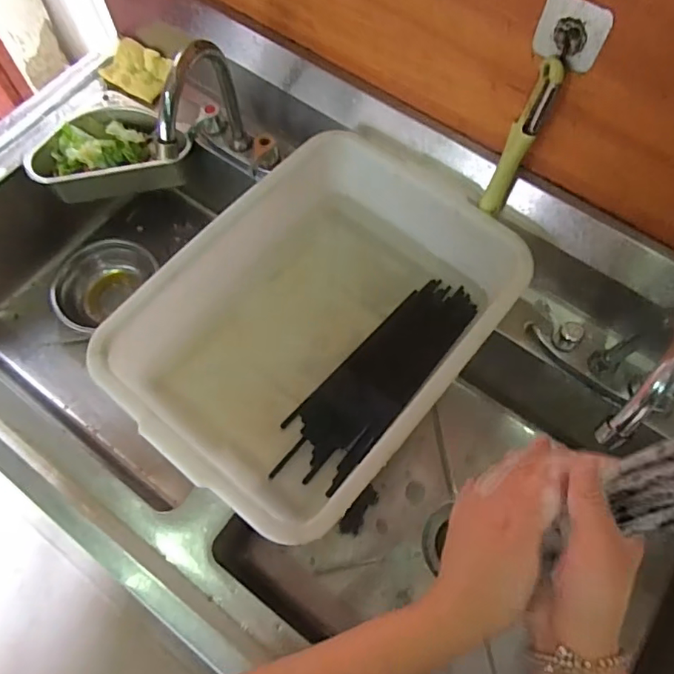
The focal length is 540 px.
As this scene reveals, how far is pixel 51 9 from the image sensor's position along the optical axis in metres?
1.515

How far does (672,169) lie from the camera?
0.498 m

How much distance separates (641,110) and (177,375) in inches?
20.38

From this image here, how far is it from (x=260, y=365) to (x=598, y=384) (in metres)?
0.389

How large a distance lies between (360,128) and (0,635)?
1228mm

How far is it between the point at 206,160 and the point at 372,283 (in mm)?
340

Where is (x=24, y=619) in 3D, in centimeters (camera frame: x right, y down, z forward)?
(-66.7, 60.2, 114.8)

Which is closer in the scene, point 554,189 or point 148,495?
point 554,189

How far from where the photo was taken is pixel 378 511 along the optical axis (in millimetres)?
743

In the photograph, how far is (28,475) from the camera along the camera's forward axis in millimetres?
566

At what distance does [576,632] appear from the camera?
1.042ft

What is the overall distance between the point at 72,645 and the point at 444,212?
124.2cm

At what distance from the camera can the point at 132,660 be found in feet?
4.111

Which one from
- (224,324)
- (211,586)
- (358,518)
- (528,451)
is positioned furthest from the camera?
(358,518)

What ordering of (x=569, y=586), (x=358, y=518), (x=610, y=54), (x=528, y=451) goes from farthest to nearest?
(x=358, y=518), (x=610, y=54), (x=528, y=451), (x=569, y=586)

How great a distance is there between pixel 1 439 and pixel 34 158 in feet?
1.295

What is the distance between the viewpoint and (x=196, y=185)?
84.0cm

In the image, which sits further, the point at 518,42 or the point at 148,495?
the point at 148,495

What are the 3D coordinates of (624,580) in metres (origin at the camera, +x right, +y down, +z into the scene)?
(0.173, 0.146, 0.323)

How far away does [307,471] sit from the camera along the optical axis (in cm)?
57.4

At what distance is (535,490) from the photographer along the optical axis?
348mm

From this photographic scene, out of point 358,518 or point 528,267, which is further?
point 358,518

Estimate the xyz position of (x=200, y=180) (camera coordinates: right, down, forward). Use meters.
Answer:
(-0.211, -0.242, 0.831)
